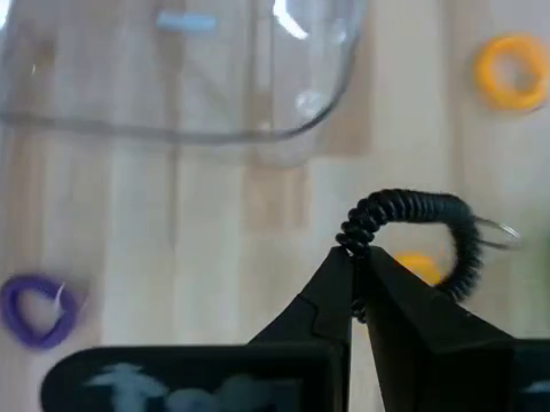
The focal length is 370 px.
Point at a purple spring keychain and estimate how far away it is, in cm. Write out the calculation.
Location: (30, 282)
Edge pixels: (11, 279), (64, 338)
Apparent size = √((64 − 11)² + (338 − 279)²) = 79 px
Physical size ≈ 5.2 cm
Depth = focal length × physical size ÷ apparent size = 370 × 5.2 ÷ 79 = 24.4 cm
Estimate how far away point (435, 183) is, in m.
0.244
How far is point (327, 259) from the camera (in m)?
0.094
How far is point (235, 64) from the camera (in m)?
0.253
